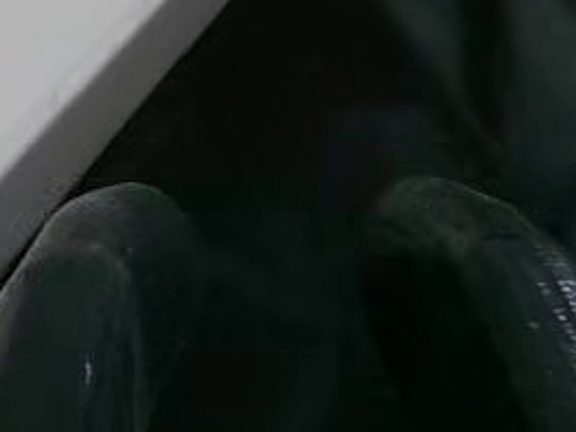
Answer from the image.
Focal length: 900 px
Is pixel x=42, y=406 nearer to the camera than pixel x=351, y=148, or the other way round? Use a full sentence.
In the comparison between pixel x=351, y=148 and pixel x=42, y=406, the closer to the camera is pixel x=42, y=406.
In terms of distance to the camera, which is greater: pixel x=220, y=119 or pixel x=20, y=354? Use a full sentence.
For pixel x=220, y=119 versus pixel x=20, y=354, the deeper object is pixel x=220, y=119.
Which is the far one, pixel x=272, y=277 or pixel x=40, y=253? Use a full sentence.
Of pixel x=272, y=277 and pixel x=40, y=253, the more remote from the camera is pixel x=272, y=277.
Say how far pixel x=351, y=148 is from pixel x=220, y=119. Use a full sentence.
In the real scene, pixel x=351, y=148 and pixel x=220, y=119 are separated by 3.3 centimeters, point to point.
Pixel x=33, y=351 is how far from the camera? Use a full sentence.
The camera is separated from pixel x=33, y=351 by 6.5 centimeters.
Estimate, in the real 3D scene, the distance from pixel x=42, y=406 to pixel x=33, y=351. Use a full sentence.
As the crow flies, pixel x=42, y=406 to pixel x=33, y=351 is 0.5 centimeters.
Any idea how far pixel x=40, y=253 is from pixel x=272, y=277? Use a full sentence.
Pixel x=272, y=277 lies at a distance from pixel x=40, y=253 of about 9.7 centimeters.
